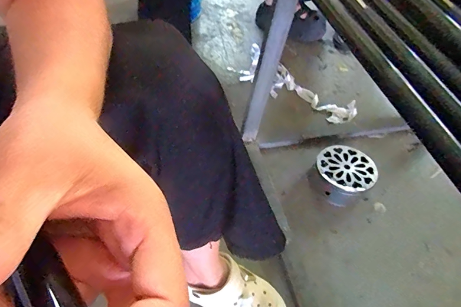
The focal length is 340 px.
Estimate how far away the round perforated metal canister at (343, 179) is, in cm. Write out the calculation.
Edges: (319, 152), (364, 193)
Actual span: about 14.5 cm
Span in the image = sqrt((364 - 319)^2 + (193 - 152)^2) = 61 px
Depth = focal length * actual span / span in the image = 340 * 14.5 / 61 = 80.8 cm
